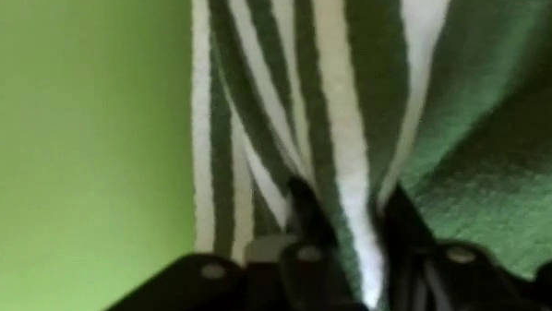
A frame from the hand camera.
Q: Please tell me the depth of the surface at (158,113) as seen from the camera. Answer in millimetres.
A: 228 millimetres
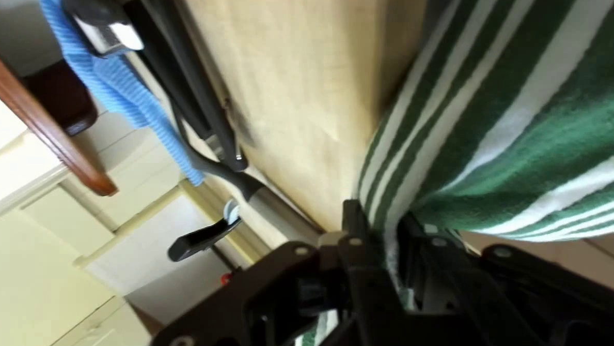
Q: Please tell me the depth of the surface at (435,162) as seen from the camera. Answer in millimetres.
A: 128 millimetres
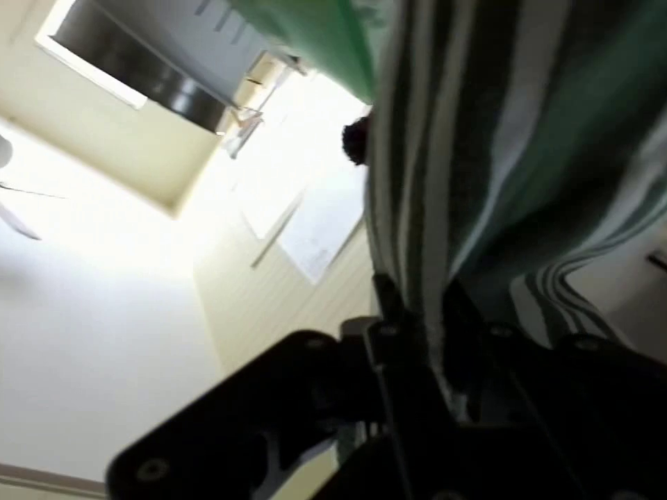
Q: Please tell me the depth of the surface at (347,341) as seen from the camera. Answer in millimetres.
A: 130 millimetres
